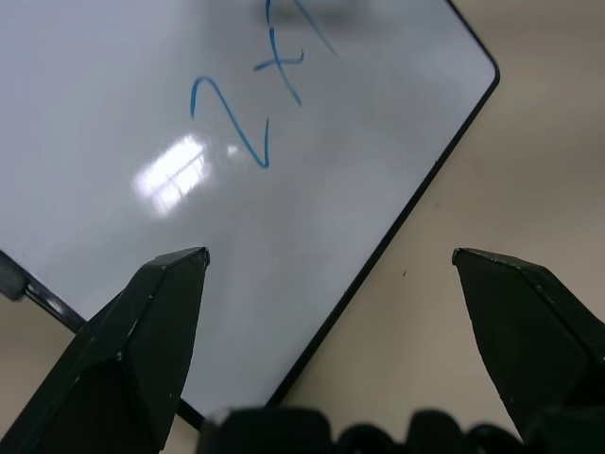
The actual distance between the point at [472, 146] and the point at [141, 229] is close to 19.3 centimetres.
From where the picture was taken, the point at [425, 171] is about 21.3 centimetres away.
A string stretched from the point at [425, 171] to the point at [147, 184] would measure 14.8 centimetres.
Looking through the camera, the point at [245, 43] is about 17.5 centimetres away.
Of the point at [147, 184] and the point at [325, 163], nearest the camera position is the point at [147, 184].
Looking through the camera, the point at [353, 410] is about 15.9 centimetres away.
